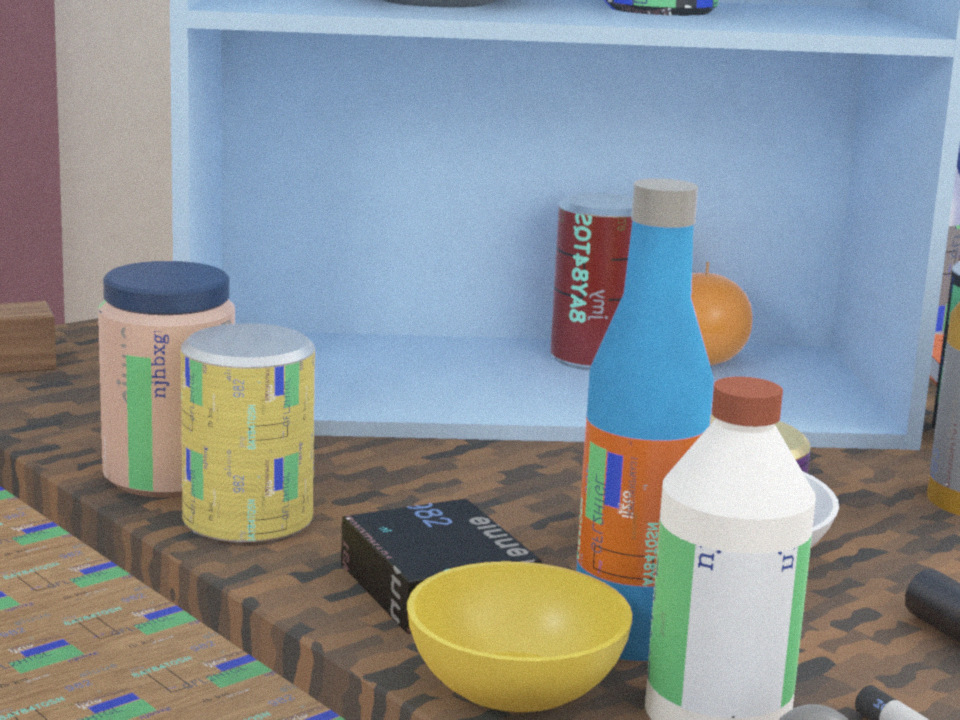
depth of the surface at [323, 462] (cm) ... 105.8
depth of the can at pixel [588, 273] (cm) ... 120.7
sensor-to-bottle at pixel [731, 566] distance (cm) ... 71.6
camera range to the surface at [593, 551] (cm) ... 81.3
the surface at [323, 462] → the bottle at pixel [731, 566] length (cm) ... 40.1
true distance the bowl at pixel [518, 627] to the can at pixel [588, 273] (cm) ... 43.9
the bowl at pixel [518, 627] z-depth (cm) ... 81.8
